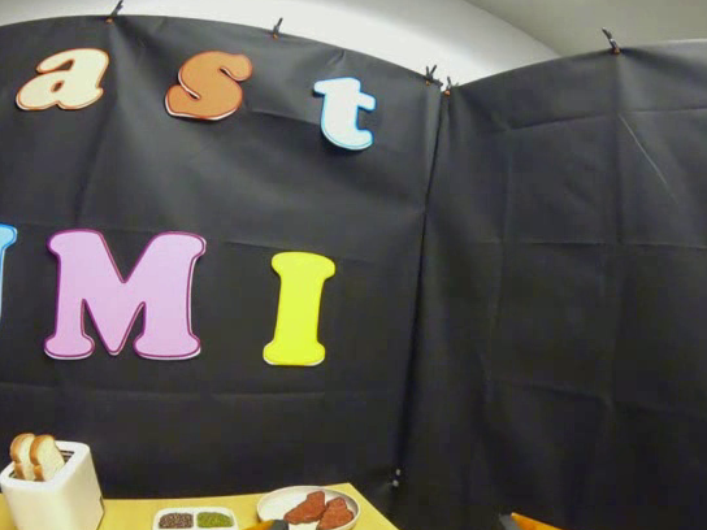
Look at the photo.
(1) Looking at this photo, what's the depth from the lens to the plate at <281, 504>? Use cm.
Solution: 69.4 cm
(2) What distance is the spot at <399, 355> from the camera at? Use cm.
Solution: 115.1 cm
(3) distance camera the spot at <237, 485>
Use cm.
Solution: 86.5 cm
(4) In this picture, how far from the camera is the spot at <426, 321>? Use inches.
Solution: 45.4 in
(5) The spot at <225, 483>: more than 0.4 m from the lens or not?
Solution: yep
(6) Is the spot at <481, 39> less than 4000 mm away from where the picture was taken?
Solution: yep
